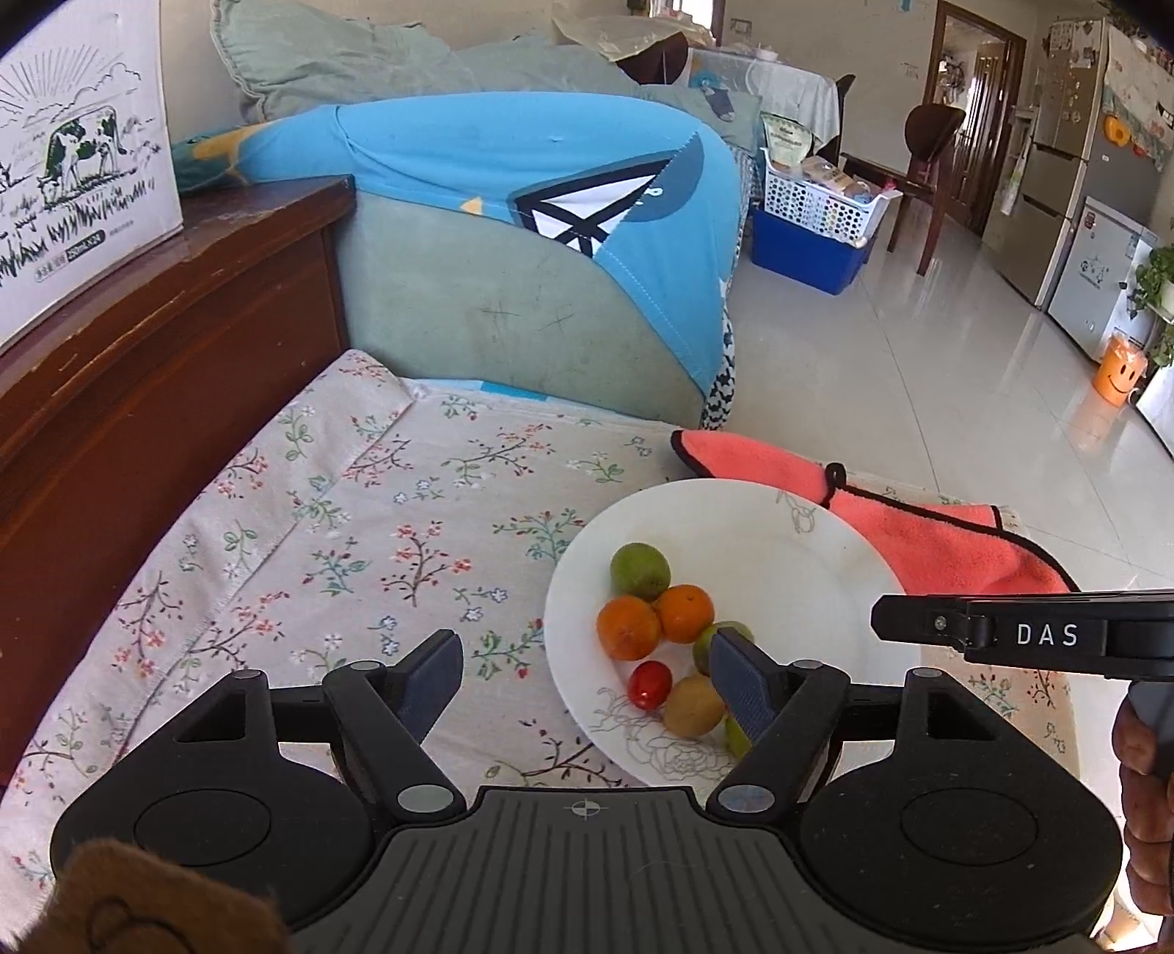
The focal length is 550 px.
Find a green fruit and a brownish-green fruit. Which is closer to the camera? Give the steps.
Green fruit: at (642, 574), depth ~ 27.5 cm
Brownish-green fruit: at (695, 707), depth ~ 22.7 cm
Depths: 22.7 < 27.5
Closer to the camera: brownish-green fruit
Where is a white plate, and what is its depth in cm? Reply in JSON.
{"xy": [784, 568], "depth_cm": 30.9}
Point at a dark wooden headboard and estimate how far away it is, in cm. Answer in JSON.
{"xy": [136, 389], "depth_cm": 22.4}
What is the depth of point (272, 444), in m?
0.323
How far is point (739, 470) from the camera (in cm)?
35.3
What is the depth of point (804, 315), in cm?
141.2
